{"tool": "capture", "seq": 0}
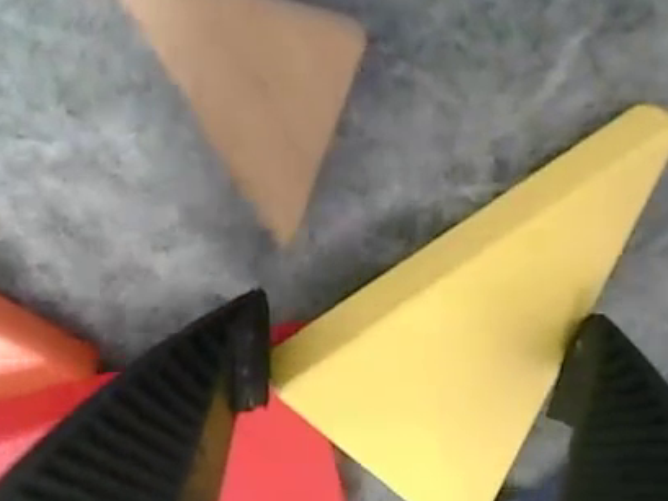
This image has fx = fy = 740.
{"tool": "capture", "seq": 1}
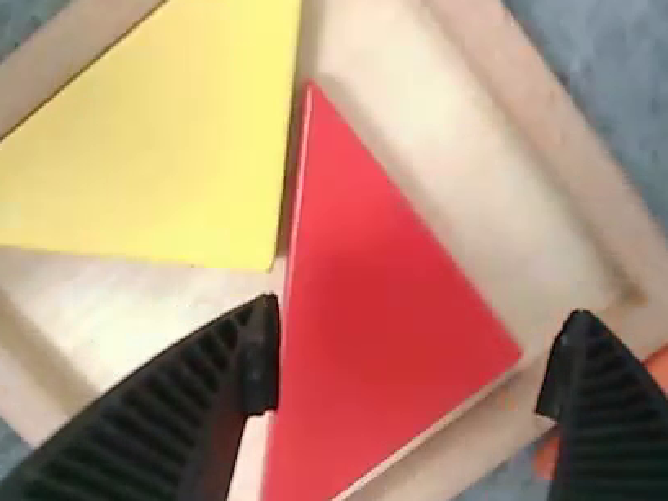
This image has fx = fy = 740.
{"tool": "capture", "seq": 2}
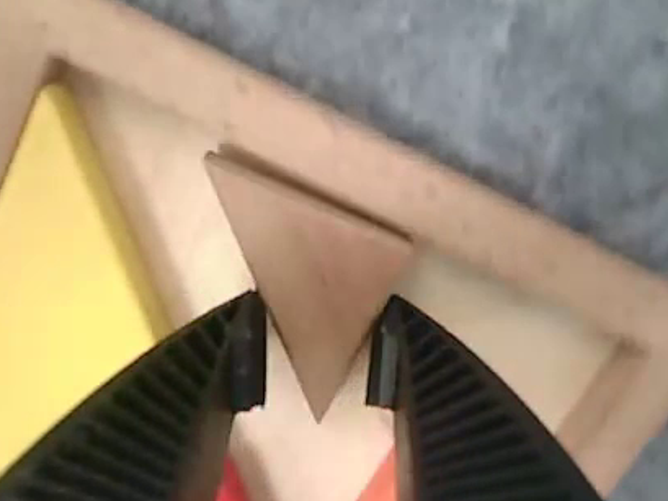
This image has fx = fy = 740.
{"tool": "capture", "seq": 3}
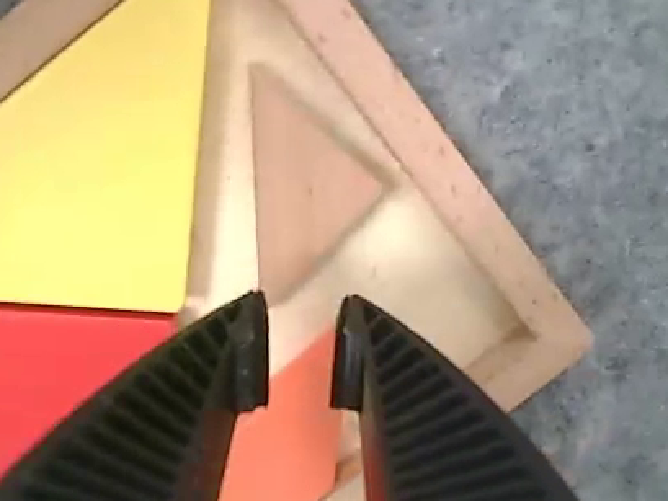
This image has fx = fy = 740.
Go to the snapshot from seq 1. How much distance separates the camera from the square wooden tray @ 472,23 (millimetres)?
140 mm
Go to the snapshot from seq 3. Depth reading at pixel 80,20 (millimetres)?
124 mm
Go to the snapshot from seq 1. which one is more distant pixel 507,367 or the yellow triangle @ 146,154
Pixel 507,367
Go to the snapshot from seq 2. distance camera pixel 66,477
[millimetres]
86 mm
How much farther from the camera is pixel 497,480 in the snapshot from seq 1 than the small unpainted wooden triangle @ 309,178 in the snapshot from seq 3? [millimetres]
24 mm
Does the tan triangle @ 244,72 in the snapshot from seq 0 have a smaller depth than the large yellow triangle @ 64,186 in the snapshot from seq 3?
Yes
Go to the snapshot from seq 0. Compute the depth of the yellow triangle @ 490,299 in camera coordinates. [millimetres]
109 mm
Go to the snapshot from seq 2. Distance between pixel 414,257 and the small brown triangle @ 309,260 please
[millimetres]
20 mm
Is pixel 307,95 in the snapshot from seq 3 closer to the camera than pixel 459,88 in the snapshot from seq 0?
No
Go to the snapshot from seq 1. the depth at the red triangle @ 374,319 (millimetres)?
155 mm
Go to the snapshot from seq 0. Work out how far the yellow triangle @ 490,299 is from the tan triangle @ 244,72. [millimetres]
48 mm
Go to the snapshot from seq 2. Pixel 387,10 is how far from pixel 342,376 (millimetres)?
59 mm
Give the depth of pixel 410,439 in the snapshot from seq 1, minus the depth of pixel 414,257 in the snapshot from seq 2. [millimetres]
38 mm
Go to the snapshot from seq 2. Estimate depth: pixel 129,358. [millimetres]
122 mm
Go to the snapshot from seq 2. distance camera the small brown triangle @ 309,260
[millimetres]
115 mm
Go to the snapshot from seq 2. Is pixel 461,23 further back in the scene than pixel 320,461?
No
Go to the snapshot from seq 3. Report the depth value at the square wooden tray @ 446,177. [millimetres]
146 mm
